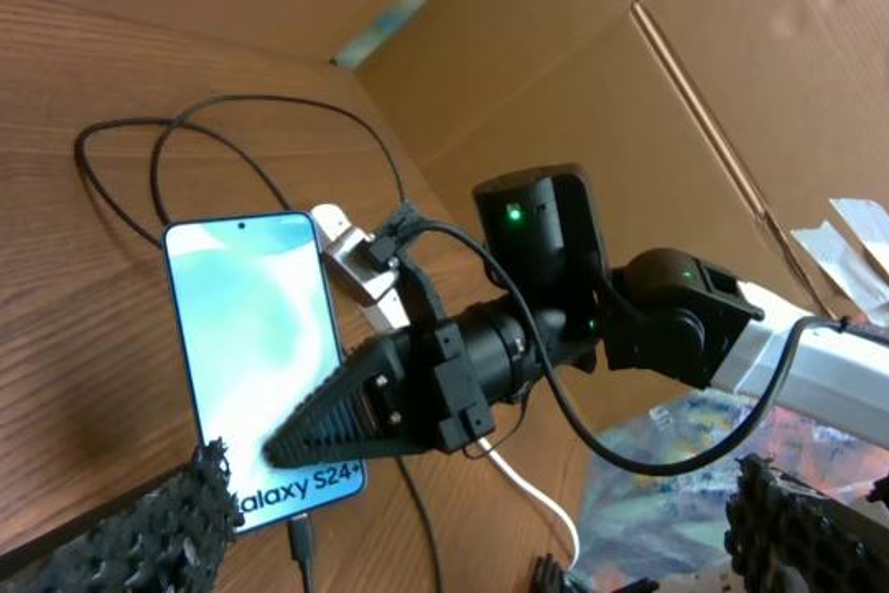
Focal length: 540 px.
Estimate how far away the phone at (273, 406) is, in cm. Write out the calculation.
Real size ≈ 15.4 cm
Edges: (235, 218), (295, 513)
Size in the image = √((295 - 235)² + (513 - 218)²) = 301 px
Distance from the camera = focal length · real size / size in the image = 540 · 15.4 / 301 = 27.6 cm
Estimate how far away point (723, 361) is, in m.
0.306
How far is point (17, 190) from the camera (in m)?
0.363
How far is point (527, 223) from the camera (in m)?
0.310
